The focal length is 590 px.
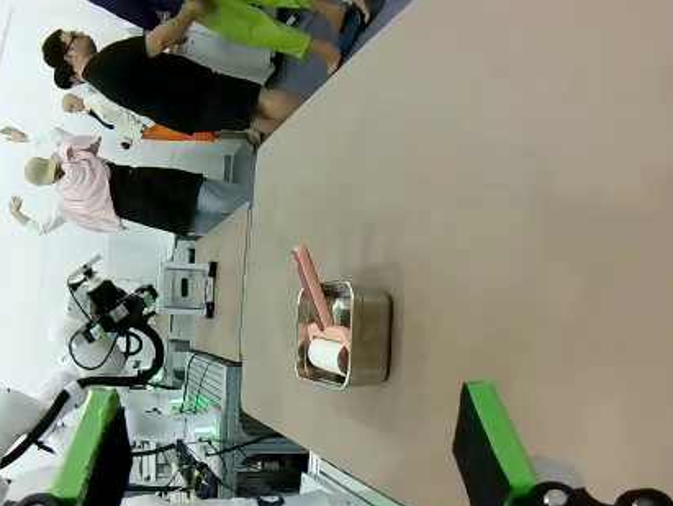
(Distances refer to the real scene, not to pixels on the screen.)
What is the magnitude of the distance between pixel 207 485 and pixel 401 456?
5.829ft

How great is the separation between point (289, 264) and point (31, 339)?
4022mm

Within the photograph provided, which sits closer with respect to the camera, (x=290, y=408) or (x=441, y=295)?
(x=441, y=295)

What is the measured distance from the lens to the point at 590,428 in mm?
392

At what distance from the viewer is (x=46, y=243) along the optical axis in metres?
4.398

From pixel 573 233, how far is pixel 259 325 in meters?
0.839

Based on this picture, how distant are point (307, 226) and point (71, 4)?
4.818 meters

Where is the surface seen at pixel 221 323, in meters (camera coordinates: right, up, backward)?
(-0.467, -0.289, -2.394)

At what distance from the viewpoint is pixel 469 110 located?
1.897 feet

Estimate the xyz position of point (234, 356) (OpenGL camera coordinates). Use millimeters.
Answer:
(-369, -379, -2135)

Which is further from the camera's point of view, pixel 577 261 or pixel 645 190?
pixel 577 261

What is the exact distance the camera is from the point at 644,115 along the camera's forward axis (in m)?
0.373

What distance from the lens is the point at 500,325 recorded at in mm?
504

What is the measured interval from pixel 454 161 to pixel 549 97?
0.146 metres

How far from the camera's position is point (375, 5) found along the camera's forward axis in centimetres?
289.4

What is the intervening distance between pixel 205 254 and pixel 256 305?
1.789 metres

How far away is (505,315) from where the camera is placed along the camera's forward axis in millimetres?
499

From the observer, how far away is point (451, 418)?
0.553 m

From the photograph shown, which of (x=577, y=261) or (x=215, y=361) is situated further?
(x=215, y=361)

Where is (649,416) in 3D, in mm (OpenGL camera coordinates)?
(206, -107, -344)

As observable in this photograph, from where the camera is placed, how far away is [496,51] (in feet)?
1.769

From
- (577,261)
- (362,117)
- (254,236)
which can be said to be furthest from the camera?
(254,236)

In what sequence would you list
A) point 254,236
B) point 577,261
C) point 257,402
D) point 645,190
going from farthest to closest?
point 254,236
point 257,402
point 577,261
point 645,190
